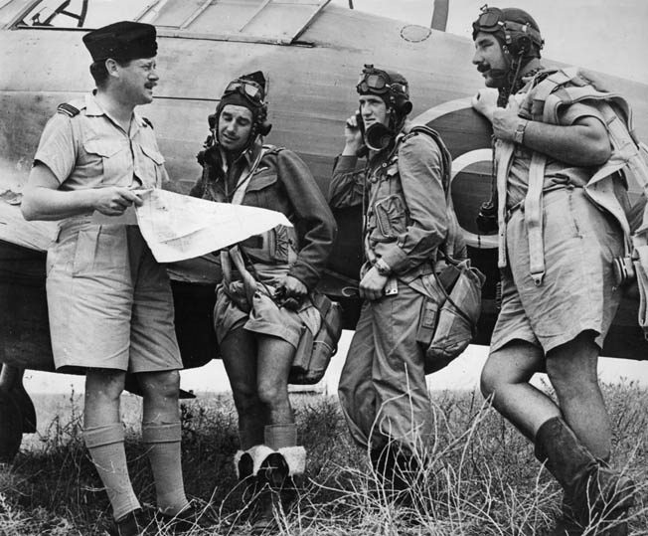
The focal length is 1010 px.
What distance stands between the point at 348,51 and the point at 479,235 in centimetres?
130

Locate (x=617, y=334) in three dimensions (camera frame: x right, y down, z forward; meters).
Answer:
(1.58, 0.36, 5.41)

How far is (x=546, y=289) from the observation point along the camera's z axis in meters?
4.42

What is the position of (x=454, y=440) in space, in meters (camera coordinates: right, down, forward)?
(0.59, 0.78, 4.57)

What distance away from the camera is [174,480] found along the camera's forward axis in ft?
15.0

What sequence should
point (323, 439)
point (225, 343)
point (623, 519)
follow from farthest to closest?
point (323, 439), point (225, 343), point (623, 519)

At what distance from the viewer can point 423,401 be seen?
183 inches

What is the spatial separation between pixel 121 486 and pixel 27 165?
2.11 m

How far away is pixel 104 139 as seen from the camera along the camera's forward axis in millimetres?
4578

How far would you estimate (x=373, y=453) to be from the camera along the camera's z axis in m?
4.83

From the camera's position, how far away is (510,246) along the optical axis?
464 cm

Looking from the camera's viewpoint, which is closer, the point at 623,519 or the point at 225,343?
the point at 623,519

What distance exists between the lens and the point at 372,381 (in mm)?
4809

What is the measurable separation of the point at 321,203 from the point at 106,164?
1.07 meters

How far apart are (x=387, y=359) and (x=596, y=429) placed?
3.31 feet

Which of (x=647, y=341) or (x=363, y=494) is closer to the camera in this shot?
(x=363, y=494)

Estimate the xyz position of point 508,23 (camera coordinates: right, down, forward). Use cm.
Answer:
(89, -118, 488)

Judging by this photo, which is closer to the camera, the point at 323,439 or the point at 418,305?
the point at 418,305

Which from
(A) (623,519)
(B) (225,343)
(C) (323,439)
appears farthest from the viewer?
(C) (323,439)

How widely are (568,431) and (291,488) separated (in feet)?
4.26

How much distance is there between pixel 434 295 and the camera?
15.6 feet

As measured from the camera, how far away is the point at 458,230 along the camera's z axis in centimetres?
499

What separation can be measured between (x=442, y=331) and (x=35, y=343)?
204 centimetres
